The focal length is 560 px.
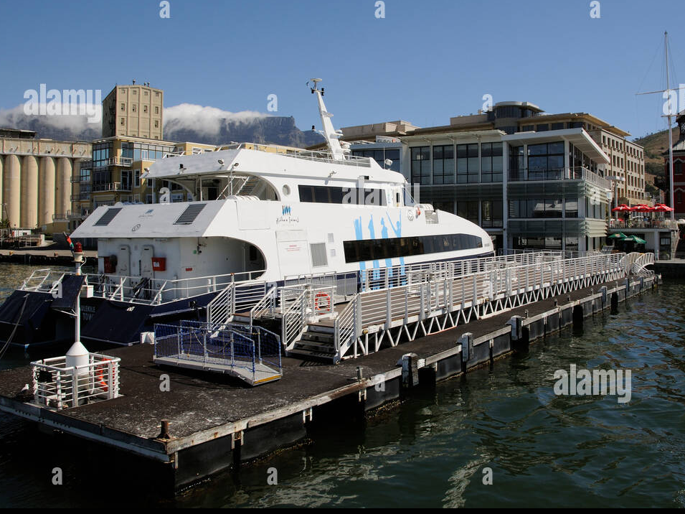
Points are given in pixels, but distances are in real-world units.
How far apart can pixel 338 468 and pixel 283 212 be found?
10078 millimetres

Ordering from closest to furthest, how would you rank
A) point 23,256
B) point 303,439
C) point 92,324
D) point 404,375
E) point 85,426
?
point 85,426
point 303,439
point 404,375
point 92,324
point 23,256

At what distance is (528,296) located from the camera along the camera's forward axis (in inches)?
965

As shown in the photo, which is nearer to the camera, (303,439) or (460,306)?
(303,439)

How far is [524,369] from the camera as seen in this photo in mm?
17847

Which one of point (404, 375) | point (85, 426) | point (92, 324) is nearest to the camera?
point (85, 426)

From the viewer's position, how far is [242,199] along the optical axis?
18072 millimetres

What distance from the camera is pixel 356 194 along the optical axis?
23383 mm

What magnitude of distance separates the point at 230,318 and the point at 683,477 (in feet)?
37.6

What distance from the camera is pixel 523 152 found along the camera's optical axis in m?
43.1

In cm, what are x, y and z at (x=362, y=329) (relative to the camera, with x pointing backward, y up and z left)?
(-1499, -193, -55)

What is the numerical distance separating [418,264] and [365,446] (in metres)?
14.1

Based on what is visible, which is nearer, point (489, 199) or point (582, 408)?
point (582, 408)

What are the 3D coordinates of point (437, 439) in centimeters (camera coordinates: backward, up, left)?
(-1227, -397, -208)

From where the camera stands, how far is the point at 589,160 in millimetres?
48280

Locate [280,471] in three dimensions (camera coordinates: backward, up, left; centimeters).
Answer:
(-1063, -394, 113)

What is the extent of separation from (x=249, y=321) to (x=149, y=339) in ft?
9.81

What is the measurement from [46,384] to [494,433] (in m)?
9.15

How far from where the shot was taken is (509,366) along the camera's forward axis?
18.2 meters

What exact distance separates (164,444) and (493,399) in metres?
9.05

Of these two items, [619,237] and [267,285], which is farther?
[619,237]

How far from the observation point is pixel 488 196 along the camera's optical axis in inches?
1740

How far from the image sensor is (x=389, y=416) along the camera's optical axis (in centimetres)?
1351
